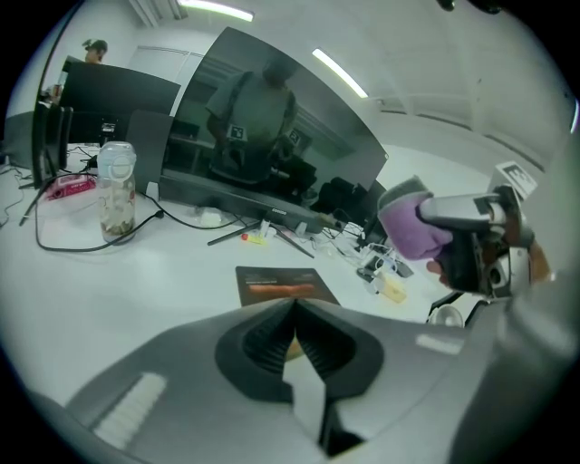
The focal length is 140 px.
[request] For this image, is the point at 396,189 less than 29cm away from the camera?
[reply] yes
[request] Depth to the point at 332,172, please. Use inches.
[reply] approx. 15.2in
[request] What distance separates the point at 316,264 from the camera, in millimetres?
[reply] approx. 448mm
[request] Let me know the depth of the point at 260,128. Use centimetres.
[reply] approx. 25.0cm
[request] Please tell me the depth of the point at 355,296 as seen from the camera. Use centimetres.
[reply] approx. 37.3cm
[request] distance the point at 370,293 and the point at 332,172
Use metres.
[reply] approx. 0.427m
